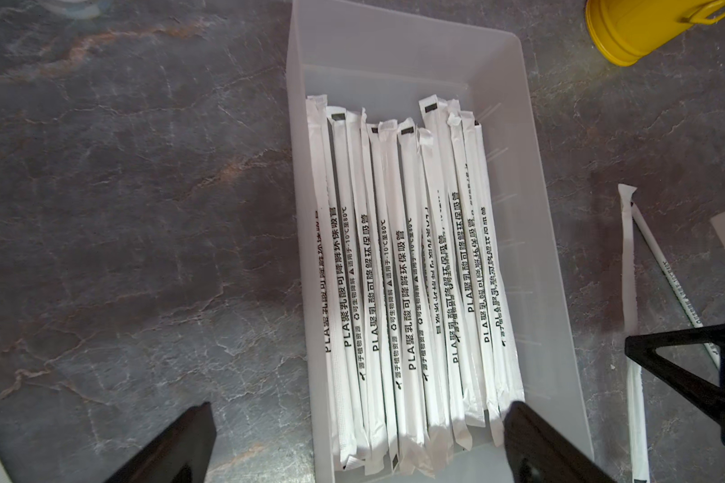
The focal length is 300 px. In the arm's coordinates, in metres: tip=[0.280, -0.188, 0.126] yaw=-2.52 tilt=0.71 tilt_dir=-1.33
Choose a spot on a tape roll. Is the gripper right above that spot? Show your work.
Tape roll: at (82, 6)
Spot straight below the gripper: (314, 371)
Error right in the picture: about -0.148 m
Error up in the picture: about 0.208 m
Picture right, in the arm's axes = (cos(yaw), sin(yaw)) = (cos(-2.52), sin(-2.52)) = (-0.813, -0.582)
Picture up, in the arm's axes = (-sin(yaw), cos(yaw)) = (0.582, -0.813)
Move = error right * picture right + error up * picture up = -0.148 * (-0.813, -0.582) + 0.208 * (0.582, -0.813) = (0.241, -0.083) m
Target = tip + move = (0.280, -0.188) + (0.241, -0.083) = (0.521, -0.271) m
Distance to move = sqrt(0.241^2 + (-0.083)^2) = 0.255 m
Lined up (within 0.02 m)? 0.255 >= 0.02, so no
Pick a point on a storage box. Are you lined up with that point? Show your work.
Storage box: at (379, 58)
Spot straight below the gripper: (314, 371)
Error right in the picture: about 0.050 m
Error up in the picture: about 0.213 m
Picture right, in the arm's axes = (cos(yaw), sin(yaw)) = (cos(-2.52), sin(-2.52)) = (-0.813, -0.582)
Picture up, in the arm's axes = (-sin(yaw), cos(yaw)) = (0.582, -0.813)
Move = error right * picture right + error up * picture up = 0.050 * (-0.813, -0.582) + 0.213 * (0.582, -0.813) = (0.083, -0.202) m
Target = tip + move = (0.280, -0.188) + (0.083, -0.202) = (0.363, -0.390) m
Distance to move = sqrt(0.083^2 + (-0.202)^2) = 0.218 m
Lined up (within 0.02 m)? 0.218 >= 0.02, so no
